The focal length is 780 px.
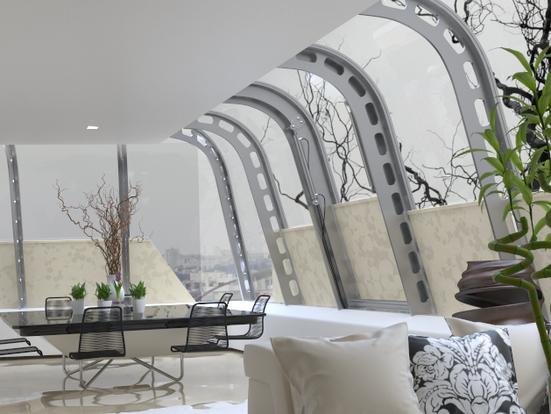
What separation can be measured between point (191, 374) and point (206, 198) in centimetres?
350

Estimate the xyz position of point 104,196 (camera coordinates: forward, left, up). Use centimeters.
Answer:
(1157, 254, 15)

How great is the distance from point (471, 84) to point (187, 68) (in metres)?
2.33

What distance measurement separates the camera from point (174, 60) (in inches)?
248

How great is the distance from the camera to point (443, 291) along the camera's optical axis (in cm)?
730

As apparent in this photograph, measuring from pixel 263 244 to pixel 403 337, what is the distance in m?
7.99

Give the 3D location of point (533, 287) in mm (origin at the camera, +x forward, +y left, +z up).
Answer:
(1805, -604, -187)

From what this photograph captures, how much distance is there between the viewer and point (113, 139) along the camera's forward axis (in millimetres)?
9857

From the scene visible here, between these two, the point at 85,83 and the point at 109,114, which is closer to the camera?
the point at 85,83

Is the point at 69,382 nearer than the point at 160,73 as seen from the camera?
No

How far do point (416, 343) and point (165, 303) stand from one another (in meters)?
8.98

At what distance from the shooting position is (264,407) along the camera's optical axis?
359 centimetres

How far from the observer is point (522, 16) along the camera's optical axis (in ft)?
18.1

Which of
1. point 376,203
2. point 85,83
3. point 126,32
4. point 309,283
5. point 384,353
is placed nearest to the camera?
point 384,353

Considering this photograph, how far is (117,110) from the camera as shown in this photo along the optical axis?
8.18 m

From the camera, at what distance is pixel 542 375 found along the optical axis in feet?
11.4

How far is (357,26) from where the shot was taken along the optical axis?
6.66 metres

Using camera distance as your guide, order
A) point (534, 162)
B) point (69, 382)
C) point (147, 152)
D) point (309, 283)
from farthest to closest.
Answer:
point (147, 152), point (309, 283), point (69, 382), point (534, 162)

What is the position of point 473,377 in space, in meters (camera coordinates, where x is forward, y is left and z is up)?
(3.20, -0.82, -0.71)

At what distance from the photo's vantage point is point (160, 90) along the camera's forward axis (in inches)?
289

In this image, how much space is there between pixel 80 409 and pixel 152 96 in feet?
9.87

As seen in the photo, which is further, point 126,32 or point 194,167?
point 194,167

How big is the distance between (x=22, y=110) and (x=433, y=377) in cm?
605
